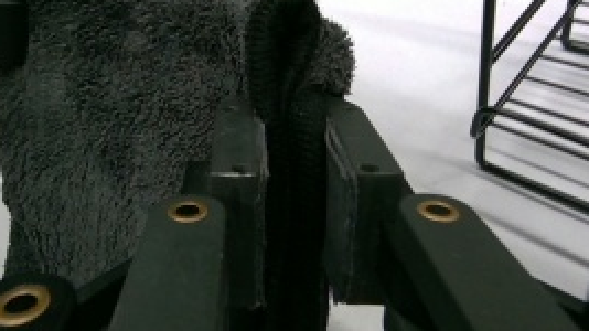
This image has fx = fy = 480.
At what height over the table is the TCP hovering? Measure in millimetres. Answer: 126 mm
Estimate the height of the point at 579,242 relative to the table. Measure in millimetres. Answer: 0 mm
